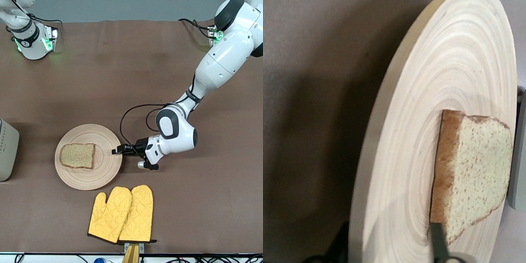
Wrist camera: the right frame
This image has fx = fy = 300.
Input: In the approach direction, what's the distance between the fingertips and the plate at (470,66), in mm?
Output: 108mm
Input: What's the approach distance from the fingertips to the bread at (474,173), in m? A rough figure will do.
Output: 0.12m
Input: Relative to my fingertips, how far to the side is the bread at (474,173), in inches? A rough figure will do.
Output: right by 3in
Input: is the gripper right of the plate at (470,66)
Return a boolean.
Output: false
